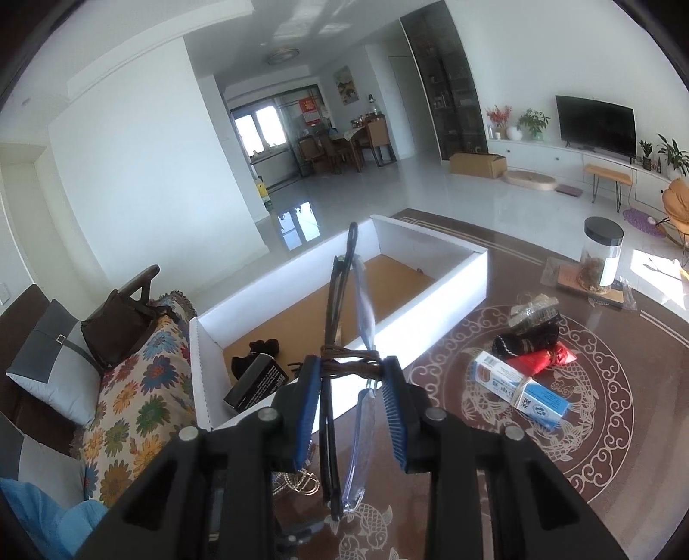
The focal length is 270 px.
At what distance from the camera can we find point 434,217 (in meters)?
0.77

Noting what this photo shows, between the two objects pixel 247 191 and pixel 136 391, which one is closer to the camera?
pixel 136 391

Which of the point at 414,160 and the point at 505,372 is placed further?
the point at 414,160

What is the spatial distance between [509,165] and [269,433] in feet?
10.92

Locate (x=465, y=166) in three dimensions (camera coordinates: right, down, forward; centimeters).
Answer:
(136.5, -151.8, 260.8)

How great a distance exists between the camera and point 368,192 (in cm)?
314.3

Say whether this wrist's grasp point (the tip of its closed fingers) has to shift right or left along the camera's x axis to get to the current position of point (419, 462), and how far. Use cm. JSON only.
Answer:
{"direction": "right", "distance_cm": 2.0}

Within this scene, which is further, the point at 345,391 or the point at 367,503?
the point at 345,391

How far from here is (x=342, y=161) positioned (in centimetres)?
471.9

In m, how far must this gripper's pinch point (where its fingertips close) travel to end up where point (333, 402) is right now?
0.23

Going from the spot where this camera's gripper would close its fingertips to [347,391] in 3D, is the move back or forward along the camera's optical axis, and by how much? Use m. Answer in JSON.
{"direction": "forward", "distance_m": 0.211}

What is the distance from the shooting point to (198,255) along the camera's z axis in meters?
2.04

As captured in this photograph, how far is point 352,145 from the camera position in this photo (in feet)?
13.32

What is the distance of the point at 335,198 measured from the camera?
336.0cm

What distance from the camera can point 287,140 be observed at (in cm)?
501.2

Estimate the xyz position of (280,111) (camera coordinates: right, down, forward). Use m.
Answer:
(-1.473, -4.015, 4.619)

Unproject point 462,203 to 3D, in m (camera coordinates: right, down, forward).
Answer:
(1.044, -0.852, 2.164)

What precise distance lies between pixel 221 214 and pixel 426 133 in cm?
391.8

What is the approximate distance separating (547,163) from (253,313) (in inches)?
118.09

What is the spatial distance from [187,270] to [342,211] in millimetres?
1738

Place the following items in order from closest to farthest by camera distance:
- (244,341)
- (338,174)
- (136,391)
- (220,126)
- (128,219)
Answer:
1. (244,341)
2. (136,391)
3. (128,219)
4. (220,126)
5. (338,174)

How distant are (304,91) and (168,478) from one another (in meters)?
6.58

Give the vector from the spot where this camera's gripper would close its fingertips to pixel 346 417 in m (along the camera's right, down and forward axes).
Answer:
(-0.004, 0.134, 0.218)

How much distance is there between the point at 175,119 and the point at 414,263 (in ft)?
7.28

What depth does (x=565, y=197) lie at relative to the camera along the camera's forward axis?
1.72 metres

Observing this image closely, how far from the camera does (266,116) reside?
4.54 metres

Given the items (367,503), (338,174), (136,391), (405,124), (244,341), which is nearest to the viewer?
(367,503)
